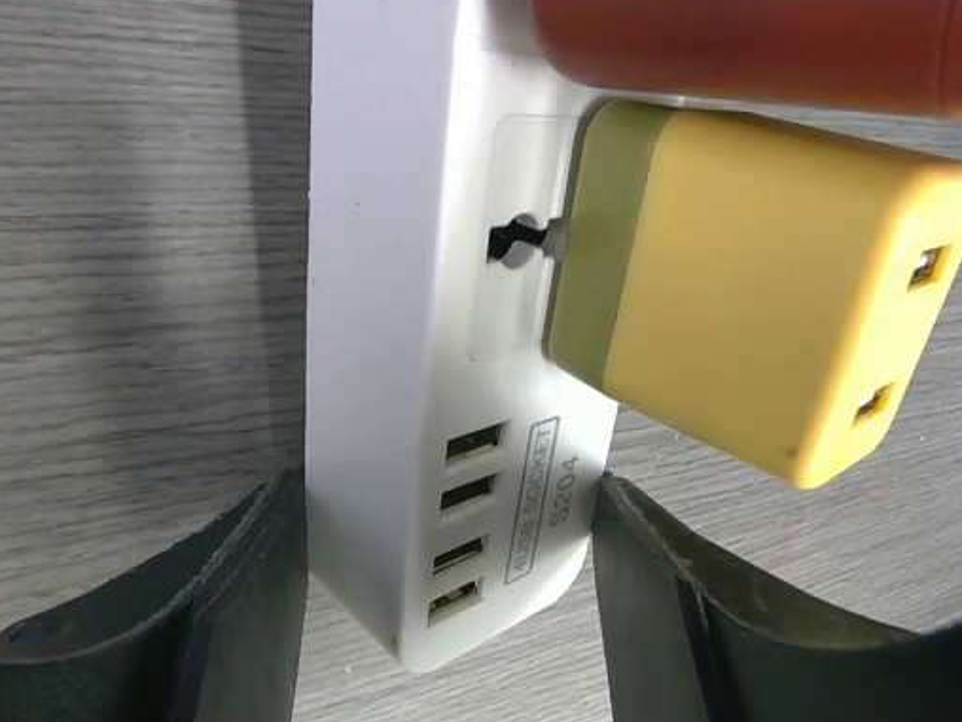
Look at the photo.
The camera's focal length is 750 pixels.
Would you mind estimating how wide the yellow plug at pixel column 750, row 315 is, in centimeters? around 4.7 centimeters
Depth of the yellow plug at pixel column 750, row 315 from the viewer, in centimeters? around 8.6 centimeters
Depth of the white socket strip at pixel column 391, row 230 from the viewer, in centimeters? around 9.8 centimeters
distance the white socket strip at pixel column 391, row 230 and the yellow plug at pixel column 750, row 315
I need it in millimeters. around 46 millimeters
